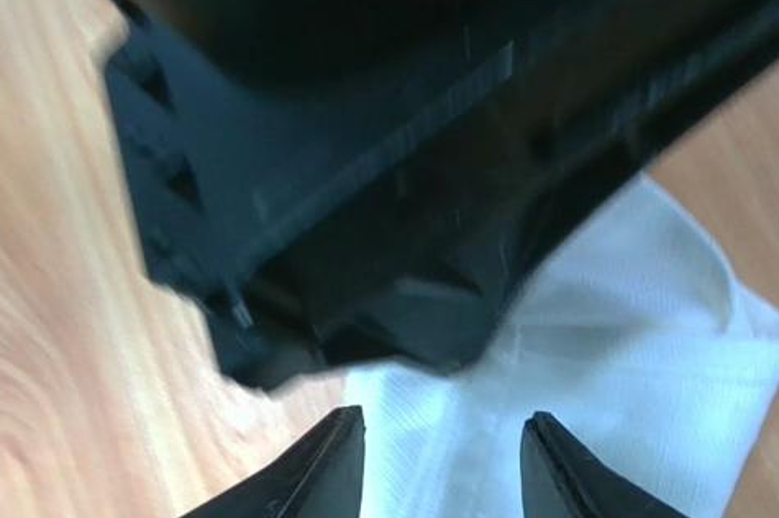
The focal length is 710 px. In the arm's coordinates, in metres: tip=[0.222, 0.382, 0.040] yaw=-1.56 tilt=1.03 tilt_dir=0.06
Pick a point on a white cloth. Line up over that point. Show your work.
White cloth: pixel (640, 349)
Where the gripper would land: (449, 433)
Error right in the picture ≈ 0.048 m
Error up in the picture ≈ 0.020 m
Picture right, in the arm's axes = (cos(yaw), sin(yaw)) = (cos(-1.56), sin(-1.56)) = (0.011, -1.000)
Picture up, in the arm's axes = (-sin(yaw), cos(yaw)) = (1.000, 0.011)
Move = error right × picture right + error up × picture up = 0.048 × (0.011, -1.000) + 0.020 × (1.000, 0.011) = (0.021, -0.048) m
Goal = tip + move = (0.222, 0.382) + (0.021, -0.048) = (0.243, 0.334) m
Distance to move = √(0.021² + (-0.048)²) = 0.052 m
Already lined up (within 0.02 m)? 0.052 ≥ 0.02, so no
